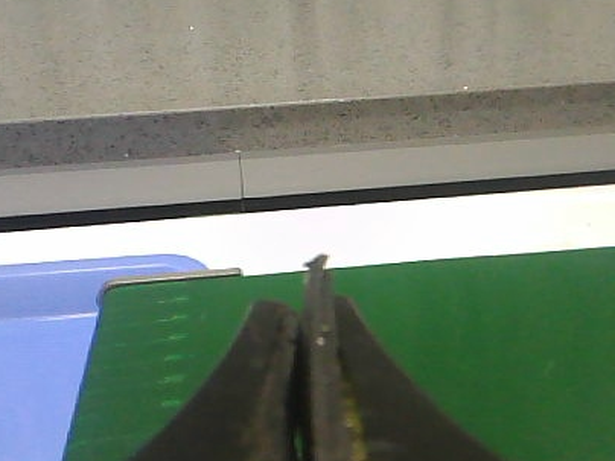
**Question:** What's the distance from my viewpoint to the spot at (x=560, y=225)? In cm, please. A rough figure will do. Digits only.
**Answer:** 59

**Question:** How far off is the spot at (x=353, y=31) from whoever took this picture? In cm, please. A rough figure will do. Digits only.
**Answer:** 69

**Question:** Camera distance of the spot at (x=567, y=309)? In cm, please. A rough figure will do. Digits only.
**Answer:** 39

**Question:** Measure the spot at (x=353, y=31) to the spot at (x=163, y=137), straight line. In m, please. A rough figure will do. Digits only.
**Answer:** 0.23

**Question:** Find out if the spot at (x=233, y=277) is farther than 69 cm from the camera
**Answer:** no

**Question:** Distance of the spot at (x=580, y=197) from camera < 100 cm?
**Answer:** yes

